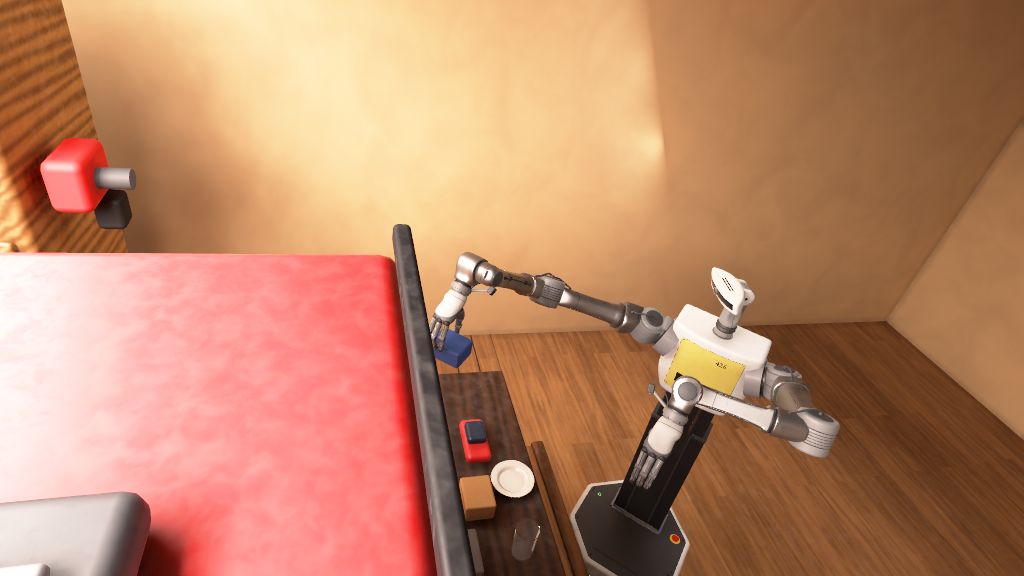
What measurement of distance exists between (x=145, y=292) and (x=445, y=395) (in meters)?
1.342

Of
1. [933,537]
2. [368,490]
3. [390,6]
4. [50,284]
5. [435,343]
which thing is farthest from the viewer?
[933,537]

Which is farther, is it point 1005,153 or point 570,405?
point 1005,153

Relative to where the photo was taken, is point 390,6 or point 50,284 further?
point 390,6

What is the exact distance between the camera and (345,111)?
114.95 inches

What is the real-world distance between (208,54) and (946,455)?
4902 millimetres

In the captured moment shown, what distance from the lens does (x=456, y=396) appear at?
224.5 cm

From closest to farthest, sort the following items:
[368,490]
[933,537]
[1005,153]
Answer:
1. [368,490]
2. [933,537]
3. [1005,153]

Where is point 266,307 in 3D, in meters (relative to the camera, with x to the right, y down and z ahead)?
(-0.445, 0.035, 1.043)

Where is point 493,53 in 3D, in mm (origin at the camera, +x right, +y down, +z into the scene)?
(-94, -1189, 2920)

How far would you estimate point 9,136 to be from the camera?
1.686m

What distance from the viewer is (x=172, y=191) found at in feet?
9.696

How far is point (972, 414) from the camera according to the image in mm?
4180

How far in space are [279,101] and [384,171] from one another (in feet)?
2.030

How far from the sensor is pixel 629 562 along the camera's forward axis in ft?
8.317

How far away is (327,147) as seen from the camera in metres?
3.007

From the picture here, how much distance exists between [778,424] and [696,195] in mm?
2547

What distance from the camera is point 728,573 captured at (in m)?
2.849

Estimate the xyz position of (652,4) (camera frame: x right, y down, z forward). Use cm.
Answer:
(72.2, -145.8, 296.0)

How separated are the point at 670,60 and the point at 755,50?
20.33 inches

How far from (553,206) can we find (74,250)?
237.9 cm

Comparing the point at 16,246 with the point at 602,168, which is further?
the point at 602,168

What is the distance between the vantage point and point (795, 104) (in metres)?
3.519
